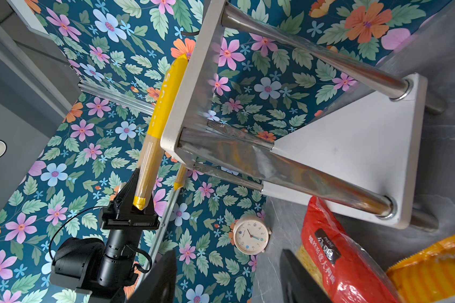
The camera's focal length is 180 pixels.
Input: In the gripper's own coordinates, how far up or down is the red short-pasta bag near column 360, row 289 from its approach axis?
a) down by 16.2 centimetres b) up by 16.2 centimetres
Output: a
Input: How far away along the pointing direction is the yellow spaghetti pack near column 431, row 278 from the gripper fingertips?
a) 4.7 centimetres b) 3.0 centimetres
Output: a
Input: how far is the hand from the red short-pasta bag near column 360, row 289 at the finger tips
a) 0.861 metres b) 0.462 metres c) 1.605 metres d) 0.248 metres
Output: d
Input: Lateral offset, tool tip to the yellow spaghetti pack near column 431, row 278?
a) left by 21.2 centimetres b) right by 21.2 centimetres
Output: b
